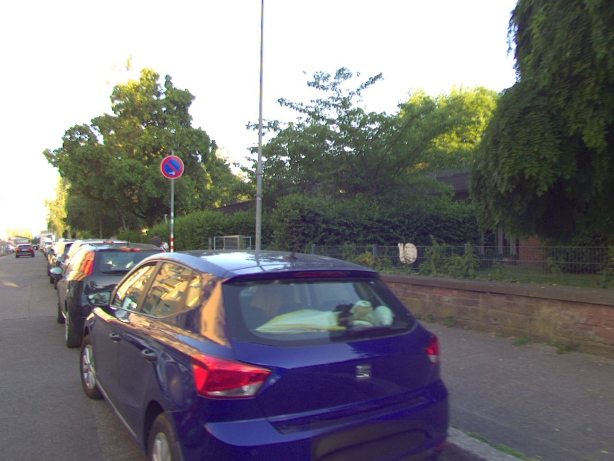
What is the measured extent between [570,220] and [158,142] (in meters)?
27.9

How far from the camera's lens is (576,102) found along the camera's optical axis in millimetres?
5214

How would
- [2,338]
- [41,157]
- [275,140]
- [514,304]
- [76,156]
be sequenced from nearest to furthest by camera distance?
[514,304] < [2,338] < [275,140] < [76,156] < [41,157]

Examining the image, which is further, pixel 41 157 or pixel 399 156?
pixel 41 157

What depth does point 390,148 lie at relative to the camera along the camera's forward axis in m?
16.0

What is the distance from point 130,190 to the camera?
32939mm

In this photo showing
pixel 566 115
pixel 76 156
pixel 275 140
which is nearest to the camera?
pixel 566 115

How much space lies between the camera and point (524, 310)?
230 inches

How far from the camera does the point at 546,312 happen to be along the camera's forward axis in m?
5.55

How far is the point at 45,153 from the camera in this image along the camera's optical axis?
3318 centimetres

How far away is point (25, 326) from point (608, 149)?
9645 millimetres

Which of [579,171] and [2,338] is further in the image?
[2,338]

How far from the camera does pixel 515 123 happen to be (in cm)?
554

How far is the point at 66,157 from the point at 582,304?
32.9 metres

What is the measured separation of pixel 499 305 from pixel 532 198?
5.84ft

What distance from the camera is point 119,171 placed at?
29.0 metres

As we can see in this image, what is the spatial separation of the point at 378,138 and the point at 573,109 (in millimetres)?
8288

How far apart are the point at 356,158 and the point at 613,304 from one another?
416 inches

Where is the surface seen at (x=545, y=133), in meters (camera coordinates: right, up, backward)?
(2.73, 1.07, -5.30)

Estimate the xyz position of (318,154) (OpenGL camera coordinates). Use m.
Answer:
(0.37, 2.22, -14.32)

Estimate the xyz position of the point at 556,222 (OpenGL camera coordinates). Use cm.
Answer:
(516, 15, -955)

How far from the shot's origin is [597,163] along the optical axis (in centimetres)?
631

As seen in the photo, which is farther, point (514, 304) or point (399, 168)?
point (399, 168)
